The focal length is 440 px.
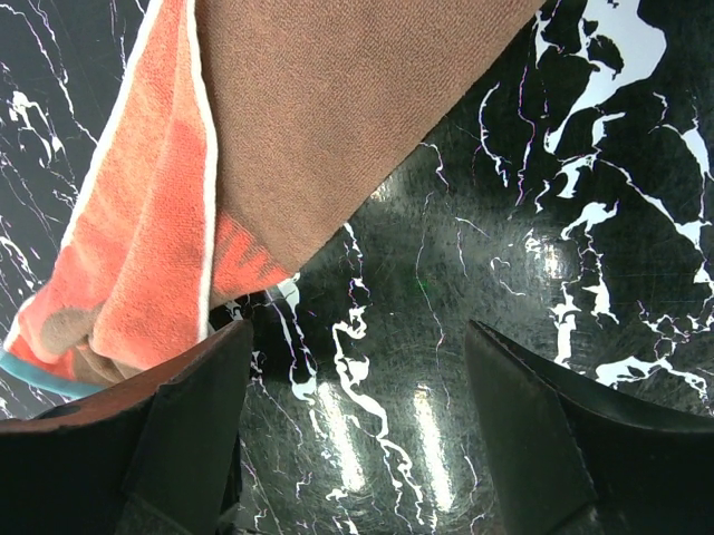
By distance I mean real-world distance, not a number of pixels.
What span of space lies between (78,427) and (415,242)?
0.166m

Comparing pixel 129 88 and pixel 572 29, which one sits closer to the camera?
pixel 572 29

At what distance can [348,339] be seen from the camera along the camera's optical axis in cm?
25.2

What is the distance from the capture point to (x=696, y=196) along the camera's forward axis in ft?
0.518

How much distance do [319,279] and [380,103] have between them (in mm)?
100

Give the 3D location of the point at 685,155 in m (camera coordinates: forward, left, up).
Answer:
(0.153, -0.115, 0.042)

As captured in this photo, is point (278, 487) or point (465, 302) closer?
point (465, 302)

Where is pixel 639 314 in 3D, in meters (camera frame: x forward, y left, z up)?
(0.185, -0.119, -0.018)

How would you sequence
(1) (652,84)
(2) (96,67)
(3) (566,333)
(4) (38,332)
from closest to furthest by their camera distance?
(1) (652,84) < (3) (566,333) < (2) (96,67) < (4) (38,332)

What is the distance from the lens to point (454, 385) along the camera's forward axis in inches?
9.41

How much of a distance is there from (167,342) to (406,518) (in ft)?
0.683

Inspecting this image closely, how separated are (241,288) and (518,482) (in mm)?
179

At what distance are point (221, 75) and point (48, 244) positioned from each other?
8.52 inches

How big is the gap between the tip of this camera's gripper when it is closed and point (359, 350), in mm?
107

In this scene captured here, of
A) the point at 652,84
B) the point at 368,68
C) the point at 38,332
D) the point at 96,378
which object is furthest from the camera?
the point at 96,378

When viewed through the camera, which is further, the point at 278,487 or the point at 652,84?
the point at 278,487

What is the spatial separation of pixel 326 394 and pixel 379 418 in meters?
0.037

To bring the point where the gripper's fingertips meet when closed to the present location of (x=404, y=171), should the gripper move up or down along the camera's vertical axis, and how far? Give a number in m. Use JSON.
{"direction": "up", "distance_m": 0.064}

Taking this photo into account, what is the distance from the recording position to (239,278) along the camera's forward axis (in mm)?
236

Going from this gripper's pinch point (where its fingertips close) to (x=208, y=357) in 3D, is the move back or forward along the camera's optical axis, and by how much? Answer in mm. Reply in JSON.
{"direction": "back", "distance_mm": 42}

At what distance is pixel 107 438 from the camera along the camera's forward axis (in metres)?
0.065

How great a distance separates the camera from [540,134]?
16.7cm

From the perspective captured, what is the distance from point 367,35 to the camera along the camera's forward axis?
172 millimetres

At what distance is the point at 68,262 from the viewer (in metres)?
0.293

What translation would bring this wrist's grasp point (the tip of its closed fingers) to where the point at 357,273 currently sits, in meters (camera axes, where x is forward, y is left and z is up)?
(0.080, 0.000, 0.019)

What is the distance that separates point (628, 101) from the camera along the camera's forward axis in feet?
0.499

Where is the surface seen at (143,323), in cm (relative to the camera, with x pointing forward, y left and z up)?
(24.3, 12.2, -2.9)
